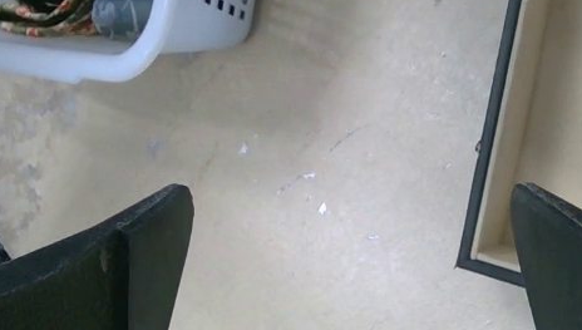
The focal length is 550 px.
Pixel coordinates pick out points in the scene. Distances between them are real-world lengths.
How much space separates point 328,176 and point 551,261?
21.3 centimetres

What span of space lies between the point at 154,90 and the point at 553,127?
0.283m

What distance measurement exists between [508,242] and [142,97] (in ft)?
0.948

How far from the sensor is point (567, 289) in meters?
0.106

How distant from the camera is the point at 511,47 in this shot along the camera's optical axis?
218mm

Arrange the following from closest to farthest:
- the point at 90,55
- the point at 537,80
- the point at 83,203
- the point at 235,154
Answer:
the point at 537,80, the point at 90,55, the point at 235,154, the point at 83,203

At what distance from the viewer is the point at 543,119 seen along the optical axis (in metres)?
0.249

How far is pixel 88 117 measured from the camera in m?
0.458

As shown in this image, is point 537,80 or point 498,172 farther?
point 537,80

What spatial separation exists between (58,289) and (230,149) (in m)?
0.283

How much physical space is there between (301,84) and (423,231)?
0.385ft

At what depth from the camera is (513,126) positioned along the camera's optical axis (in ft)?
0.772

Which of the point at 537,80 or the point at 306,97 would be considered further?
the point at 306,97

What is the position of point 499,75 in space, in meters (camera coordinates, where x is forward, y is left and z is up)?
(0.220, -0.088, 0.037)

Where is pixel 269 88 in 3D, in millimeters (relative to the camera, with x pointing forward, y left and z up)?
(352, 13, 49)

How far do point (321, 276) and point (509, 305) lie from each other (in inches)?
4.33

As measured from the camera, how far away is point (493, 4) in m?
0.269

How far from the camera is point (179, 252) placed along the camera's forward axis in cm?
14.6

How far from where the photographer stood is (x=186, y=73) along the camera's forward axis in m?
0.396

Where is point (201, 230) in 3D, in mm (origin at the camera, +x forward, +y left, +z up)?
(383, 60, -44)

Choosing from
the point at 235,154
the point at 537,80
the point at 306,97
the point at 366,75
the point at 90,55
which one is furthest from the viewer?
the point at 235,154

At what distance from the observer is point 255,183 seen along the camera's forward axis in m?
0.357
